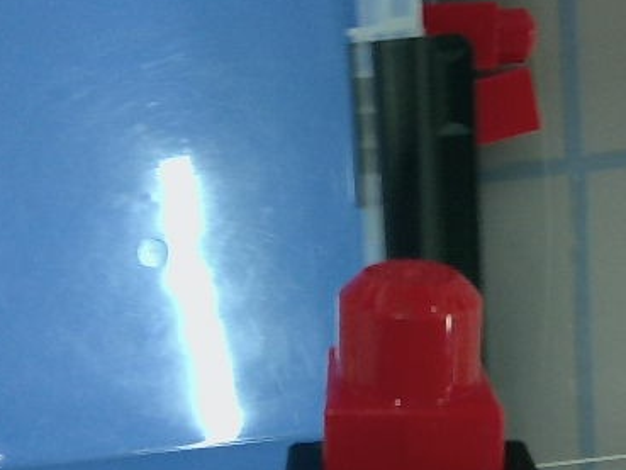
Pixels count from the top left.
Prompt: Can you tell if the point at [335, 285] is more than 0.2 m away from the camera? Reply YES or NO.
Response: YES.

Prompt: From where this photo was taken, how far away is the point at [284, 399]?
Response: It's about 0.439 m away.

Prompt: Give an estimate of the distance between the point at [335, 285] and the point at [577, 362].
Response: About 0.144 m apart.

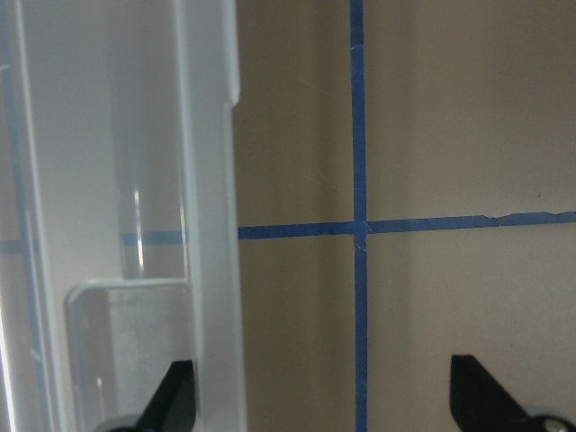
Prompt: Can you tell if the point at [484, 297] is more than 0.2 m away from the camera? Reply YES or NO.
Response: YES.

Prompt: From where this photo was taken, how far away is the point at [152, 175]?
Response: It's about 0.309 m away.

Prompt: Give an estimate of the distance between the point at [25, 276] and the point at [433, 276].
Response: About 0.315 m apart.

